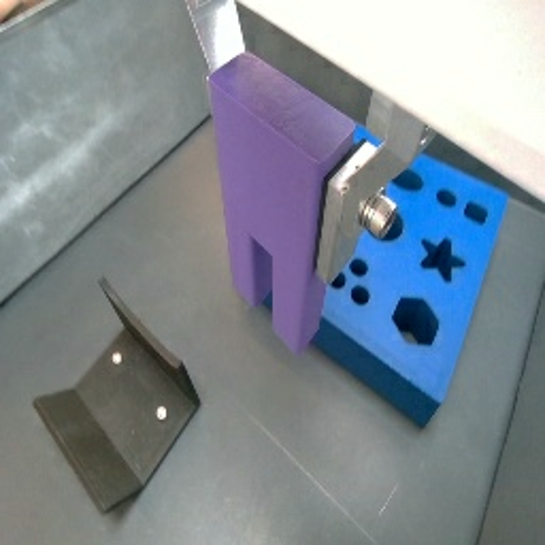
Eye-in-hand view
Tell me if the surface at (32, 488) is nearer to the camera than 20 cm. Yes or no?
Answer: No
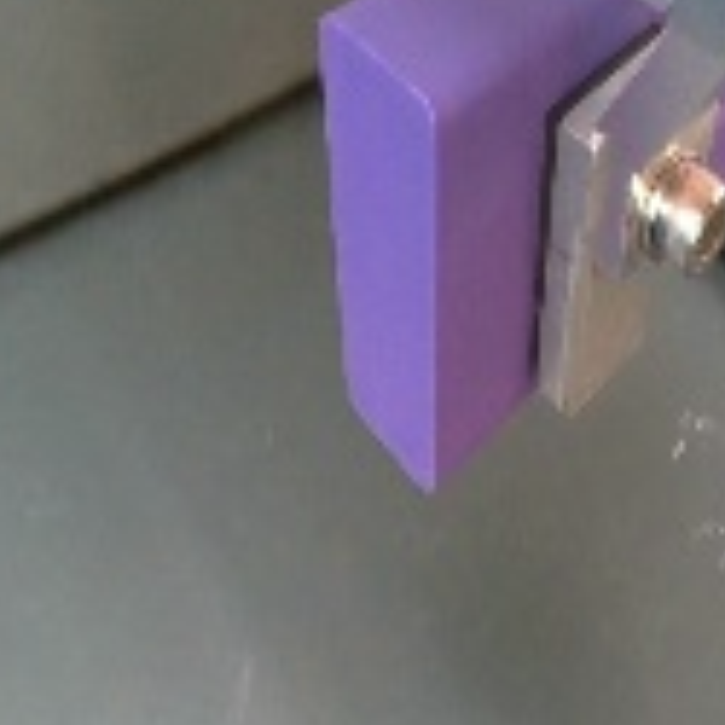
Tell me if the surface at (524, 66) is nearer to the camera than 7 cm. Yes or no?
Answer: No
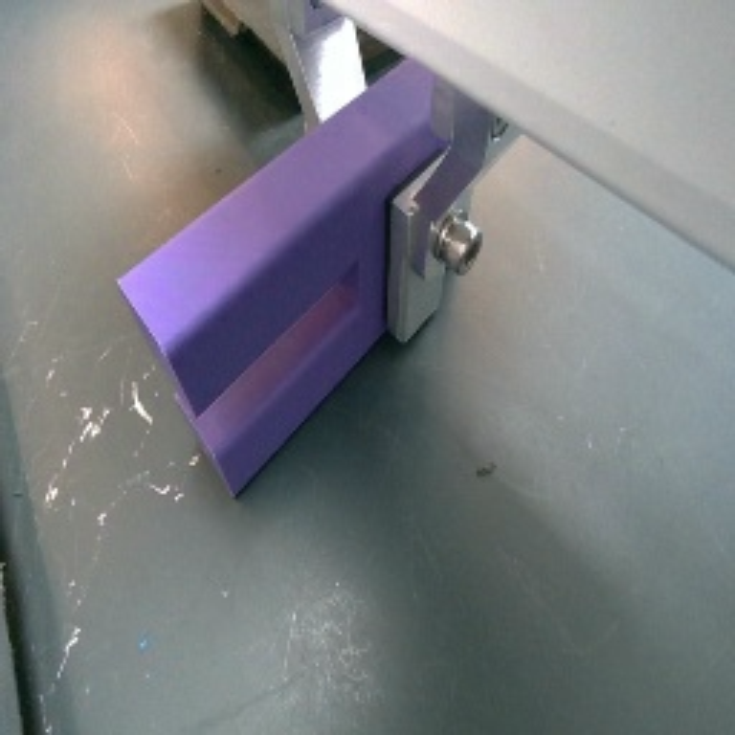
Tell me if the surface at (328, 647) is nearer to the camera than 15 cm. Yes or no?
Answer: Yes
